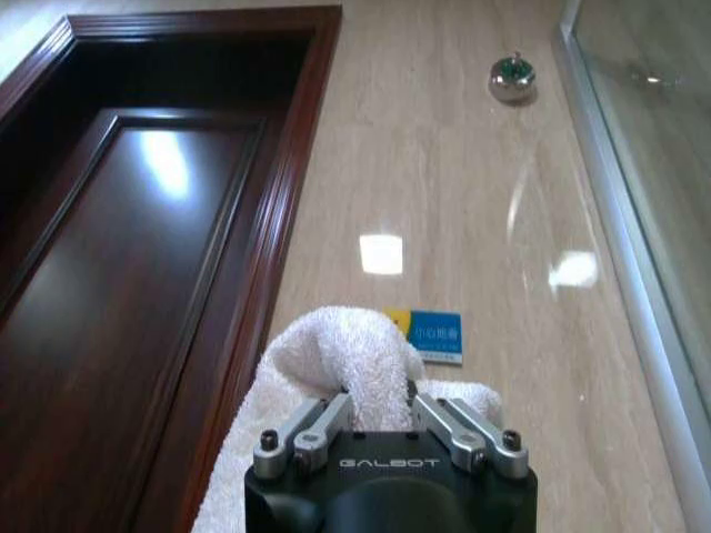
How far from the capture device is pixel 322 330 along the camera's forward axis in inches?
8.74

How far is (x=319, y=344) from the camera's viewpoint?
0.727 ft

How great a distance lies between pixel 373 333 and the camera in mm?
217

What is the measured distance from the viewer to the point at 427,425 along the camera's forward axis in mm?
162

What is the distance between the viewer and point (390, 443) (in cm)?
14.2

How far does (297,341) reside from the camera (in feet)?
0.740

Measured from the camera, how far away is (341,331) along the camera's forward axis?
0.717ft

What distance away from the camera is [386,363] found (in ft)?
0.675
